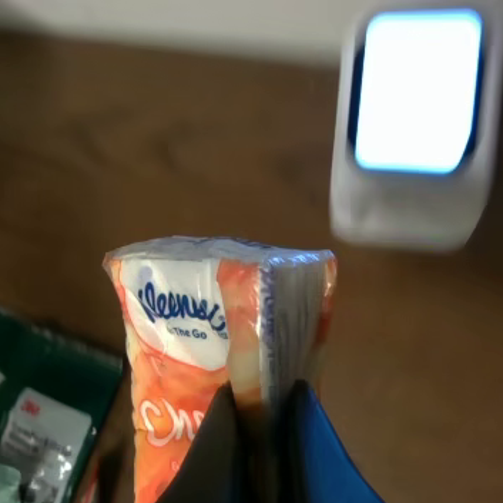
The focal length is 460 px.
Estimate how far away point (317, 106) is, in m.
0.361
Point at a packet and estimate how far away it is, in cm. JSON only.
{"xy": [225, 298], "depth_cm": 8.7}
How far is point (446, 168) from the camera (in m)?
0.250
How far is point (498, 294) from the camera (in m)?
0.292
